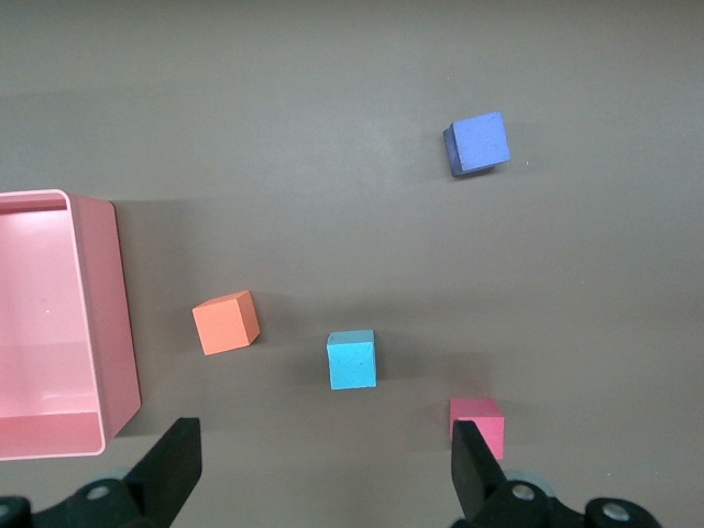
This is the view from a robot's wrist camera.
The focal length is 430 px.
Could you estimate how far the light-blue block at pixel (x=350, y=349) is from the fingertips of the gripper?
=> 0.366 m
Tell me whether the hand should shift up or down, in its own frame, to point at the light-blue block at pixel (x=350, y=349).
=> down
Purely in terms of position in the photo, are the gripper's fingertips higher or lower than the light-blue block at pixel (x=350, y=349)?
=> lower
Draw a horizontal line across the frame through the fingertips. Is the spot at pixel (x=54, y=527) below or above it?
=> below
